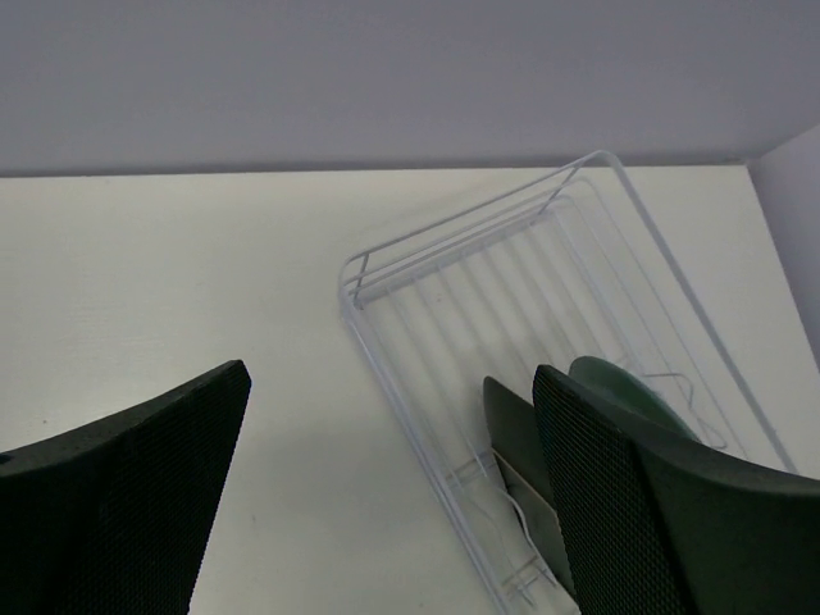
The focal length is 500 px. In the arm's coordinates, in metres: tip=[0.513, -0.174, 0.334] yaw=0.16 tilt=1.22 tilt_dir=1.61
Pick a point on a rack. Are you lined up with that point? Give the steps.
Rack: pixel (554, 272)
Going straight down, the gripper lands at: (290, 436)
Offset right in the picture ≈ 0.271 m
Offset up in the picture ≈ 0.186 m
Picture right, in the arm's axes = (cos(yaw), sin(yaw)) = (cos(0.16), sin(0.16)) = (0.987, 0.159)
Picture up, in the arm's axes = (-sin(yaw), cos(yaw)) = (-0.159, 0.987)
Move = offset right × picture right + offset up × picture up = 0.271 × (0.987, 0.159) + 0.186 × (-0.159, 0.987) = (0.238, 0.227) m
Goal = tip + move = (0.513, -0.174) + (0.238, 0.227) = (0.751, 0.053) m
Distance to move = √(0.238² + 0.227²) = 0.329 m
Lined up (within 0.02 m)? 0.329 ≥ 0.02, so no
